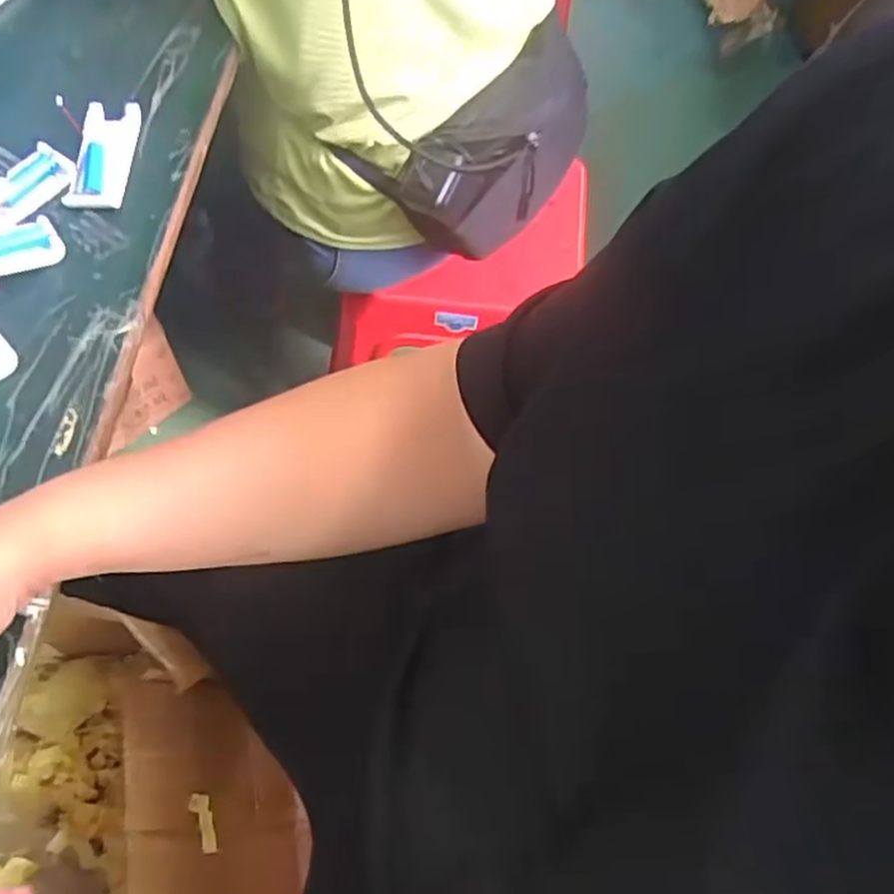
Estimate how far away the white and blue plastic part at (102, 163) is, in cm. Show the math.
Endpoints: (128, 102), (99, 209)
Physical size ≈ 8.3 cm
Size in pixels = √((128 − 99)² + (209 − 102)²) = 111 px
Focal length ≈ 730 px
Depth = focal length × physical size / size in pixels = 730 × 8.3 / 111 = 54.6 cm
